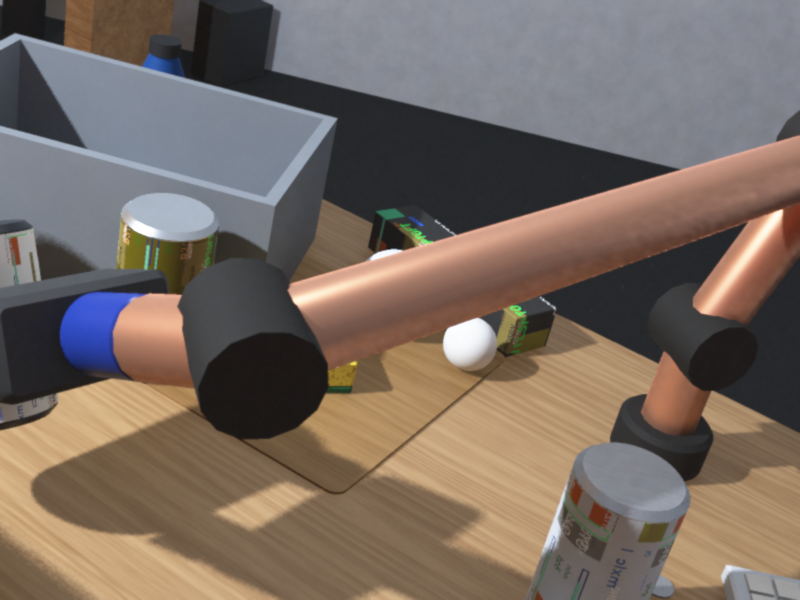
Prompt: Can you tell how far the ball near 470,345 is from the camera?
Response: It's 87.8 cm away.

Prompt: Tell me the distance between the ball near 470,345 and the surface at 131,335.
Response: Best guess: 41.4 cm.

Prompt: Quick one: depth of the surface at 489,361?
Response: It's roughly 89.3 cm from the lens.

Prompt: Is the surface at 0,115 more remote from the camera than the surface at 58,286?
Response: Yep

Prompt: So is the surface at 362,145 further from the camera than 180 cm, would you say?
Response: Yep

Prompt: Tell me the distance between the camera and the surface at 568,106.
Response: 380.3 cm, roughly.

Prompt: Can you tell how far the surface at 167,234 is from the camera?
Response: Close to 74.6 cm.

